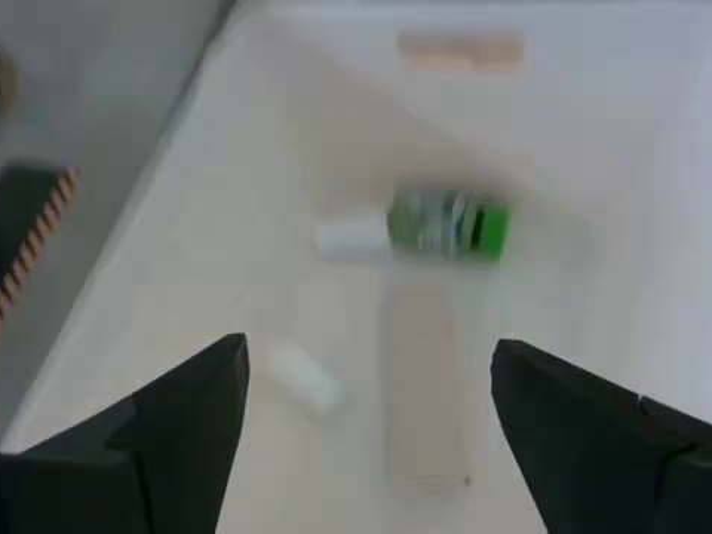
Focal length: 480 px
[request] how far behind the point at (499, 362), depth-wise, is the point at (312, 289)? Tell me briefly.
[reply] Close to 36.2 cm.
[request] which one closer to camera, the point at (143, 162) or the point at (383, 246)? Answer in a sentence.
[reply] It's the point at (383, 246).
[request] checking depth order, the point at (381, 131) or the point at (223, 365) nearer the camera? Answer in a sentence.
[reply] Pretty sure it's the point at (223, 365).
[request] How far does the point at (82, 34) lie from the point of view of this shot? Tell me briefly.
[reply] Looks like 237.1 cm.
